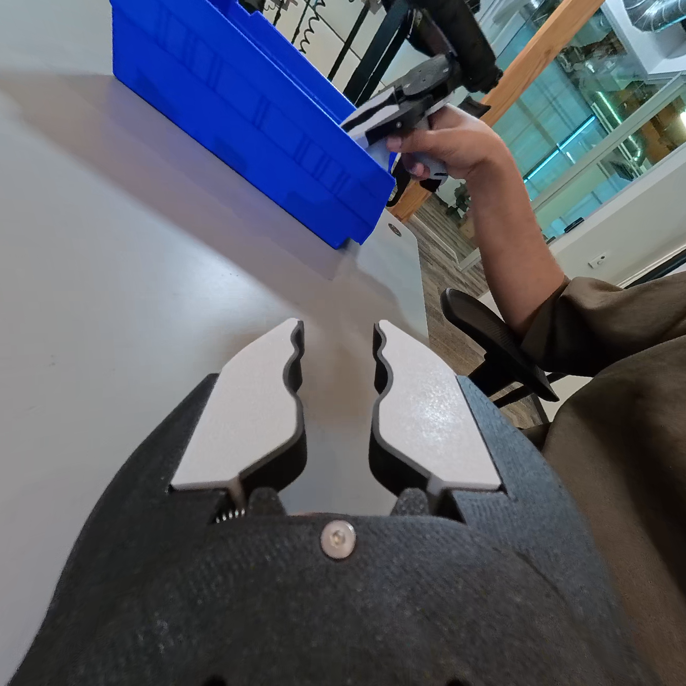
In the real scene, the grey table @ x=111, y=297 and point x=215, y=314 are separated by 2 in, point to point.
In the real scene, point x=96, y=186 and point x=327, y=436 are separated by 9 in, point to point.
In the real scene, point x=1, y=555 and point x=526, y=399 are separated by 122 in, point to point.
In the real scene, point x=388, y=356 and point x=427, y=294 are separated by 105 in, point to point.
